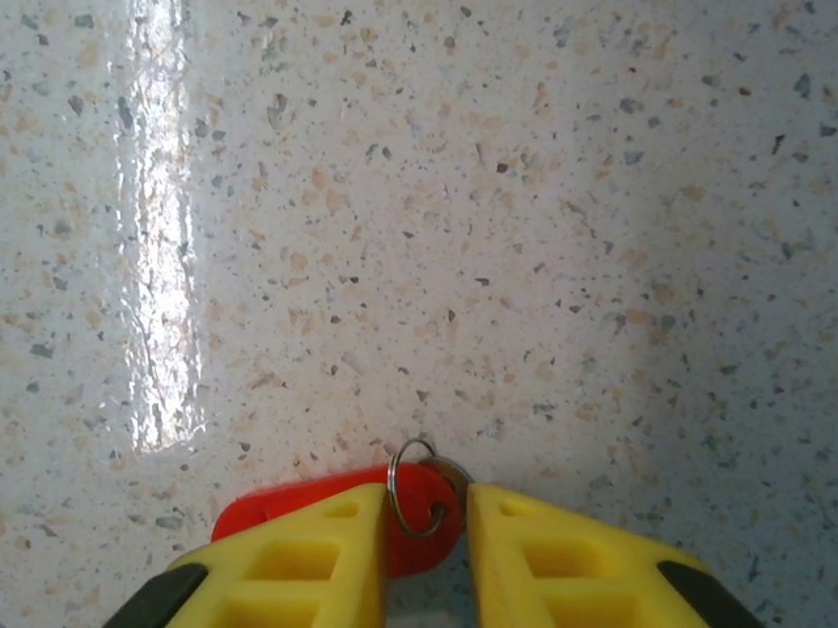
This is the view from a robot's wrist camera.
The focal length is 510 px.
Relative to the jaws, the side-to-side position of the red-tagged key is 3 millimetres to the left.
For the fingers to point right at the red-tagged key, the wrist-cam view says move down.
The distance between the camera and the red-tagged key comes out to 98 millimetres.
